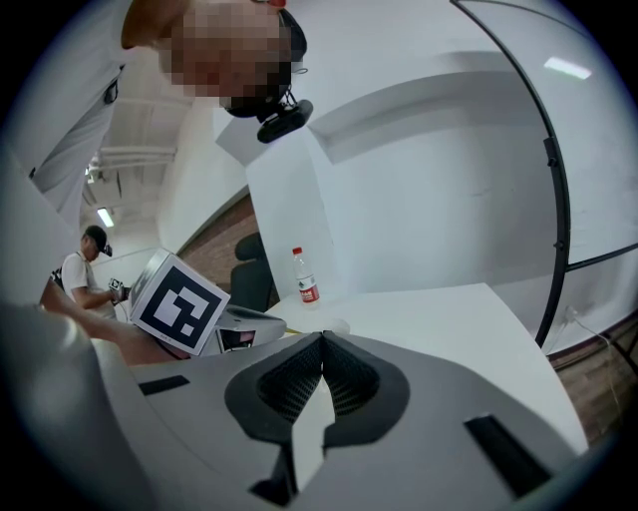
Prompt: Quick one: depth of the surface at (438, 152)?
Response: 0.431 m

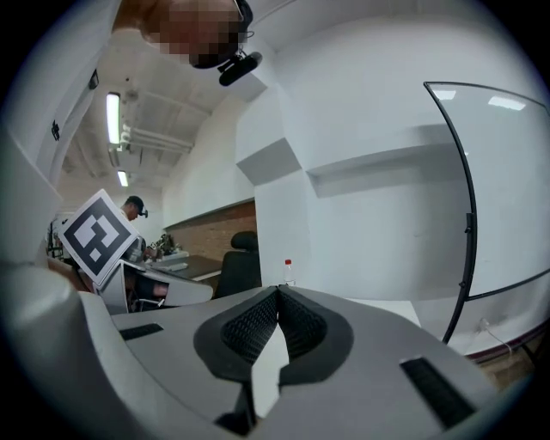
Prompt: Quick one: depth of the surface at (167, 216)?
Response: 3.328 m

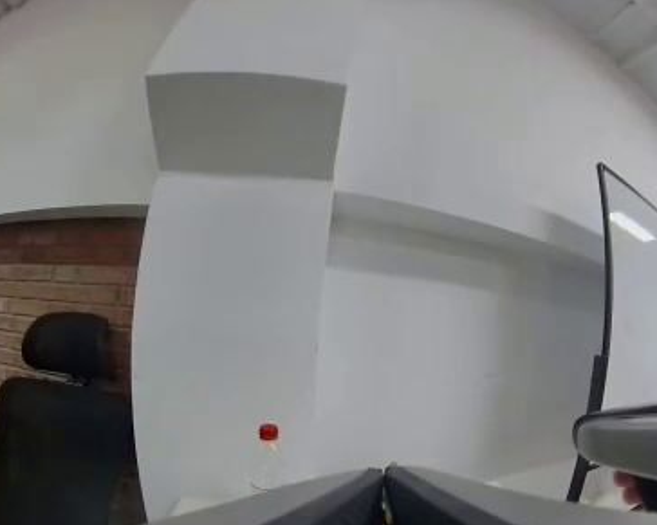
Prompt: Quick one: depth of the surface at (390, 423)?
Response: 0.673 m

